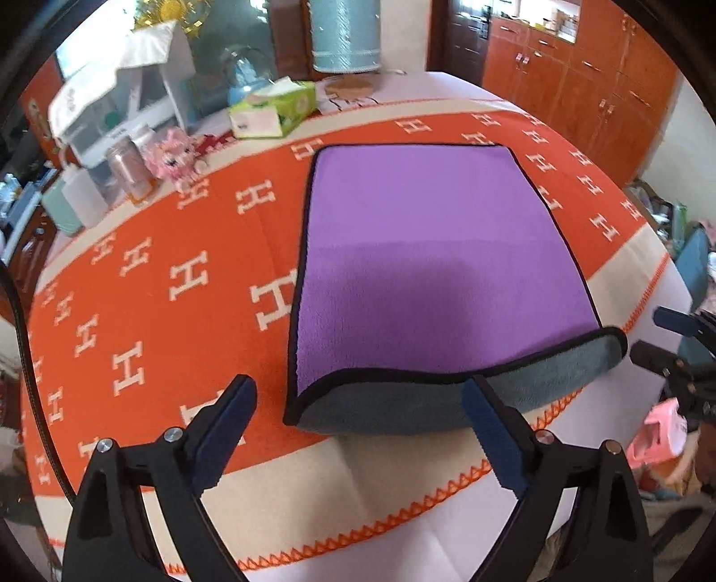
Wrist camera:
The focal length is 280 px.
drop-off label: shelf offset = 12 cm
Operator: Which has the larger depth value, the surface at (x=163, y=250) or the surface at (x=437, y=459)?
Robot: the surface at (x=163, y=250)
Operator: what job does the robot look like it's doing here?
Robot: It seems to be folding or spreading out a cloth on a table.
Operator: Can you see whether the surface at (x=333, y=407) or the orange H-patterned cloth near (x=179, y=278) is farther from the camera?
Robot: the orange H-patterned cloth near (x=179, y=278)
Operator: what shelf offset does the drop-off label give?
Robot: The shelf offset is 12 cm.
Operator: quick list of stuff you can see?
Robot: table, patterned tablecloth, towel, tissue box, pink figurine, bottles, cabinets, gripper fingers
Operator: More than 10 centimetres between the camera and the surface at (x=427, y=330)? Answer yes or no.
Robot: yes
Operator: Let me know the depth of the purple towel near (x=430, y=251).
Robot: 23.7 centimetres
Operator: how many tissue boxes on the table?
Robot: just one
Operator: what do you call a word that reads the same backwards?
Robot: It's called a palindrome.
